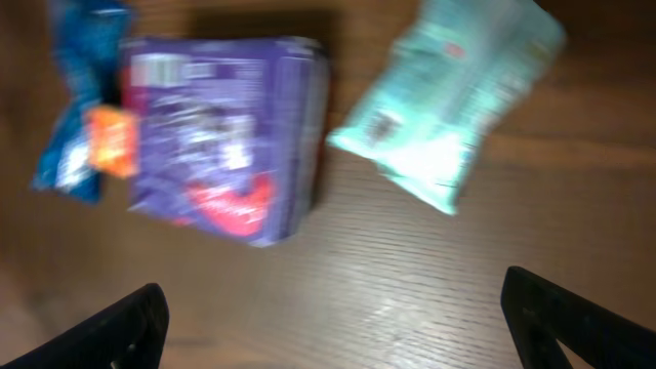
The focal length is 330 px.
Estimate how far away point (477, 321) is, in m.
0.221
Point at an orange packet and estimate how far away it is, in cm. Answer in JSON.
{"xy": [113, 122], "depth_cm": 27.1}
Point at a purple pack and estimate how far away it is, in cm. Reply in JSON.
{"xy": [227, 96], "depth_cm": 20.0}
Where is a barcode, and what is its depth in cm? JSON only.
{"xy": [158, 68], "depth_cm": 22.2}
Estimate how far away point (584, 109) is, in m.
0.182
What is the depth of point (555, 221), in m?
0.194
